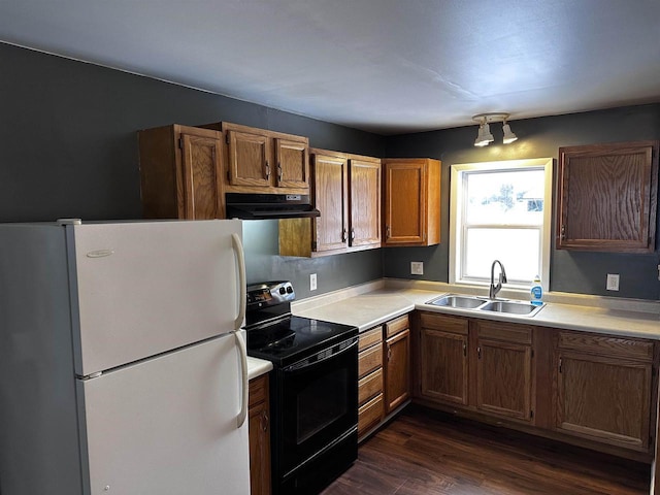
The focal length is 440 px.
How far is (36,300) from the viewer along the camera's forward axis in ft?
4.90

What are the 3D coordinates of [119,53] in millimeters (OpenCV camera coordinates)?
(-923, -850, 1945)

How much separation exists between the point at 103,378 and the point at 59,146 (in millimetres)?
1128

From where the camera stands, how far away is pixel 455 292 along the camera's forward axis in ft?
13.1

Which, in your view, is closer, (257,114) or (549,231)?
(257,114)

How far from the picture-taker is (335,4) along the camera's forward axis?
150cm

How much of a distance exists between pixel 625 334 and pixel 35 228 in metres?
3.15

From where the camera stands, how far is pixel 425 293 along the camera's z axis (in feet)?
13.3

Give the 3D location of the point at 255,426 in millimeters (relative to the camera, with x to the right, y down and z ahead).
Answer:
(-367, 879, 2186)

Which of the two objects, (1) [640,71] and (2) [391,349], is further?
(2) [391,349]

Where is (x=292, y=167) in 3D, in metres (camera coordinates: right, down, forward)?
(-0.23, -0.49, 2.73)

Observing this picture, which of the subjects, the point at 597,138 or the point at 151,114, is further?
the point at 597,138

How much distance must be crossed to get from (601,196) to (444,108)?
3.98 feet

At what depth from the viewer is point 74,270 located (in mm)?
1350

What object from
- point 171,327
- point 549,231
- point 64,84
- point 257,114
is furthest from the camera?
point 549,231

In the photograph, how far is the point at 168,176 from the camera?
212 centimetres

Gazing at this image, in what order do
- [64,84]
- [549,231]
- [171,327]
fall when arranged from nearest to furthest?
1. [171,327]
2. [64,84]
3. [549,231]

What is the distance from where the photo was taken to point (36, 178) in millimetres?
1893

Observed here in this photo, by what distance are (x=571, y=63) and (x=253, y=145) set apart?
65.1 inches

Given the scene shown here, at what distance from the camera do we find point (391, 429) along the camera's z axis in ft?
11.0

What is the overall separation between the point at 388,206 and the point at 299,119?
3.55 ft

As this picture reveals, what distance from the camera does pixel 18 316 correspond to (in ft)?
5.18

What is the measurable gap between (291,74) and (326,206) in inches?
40.3
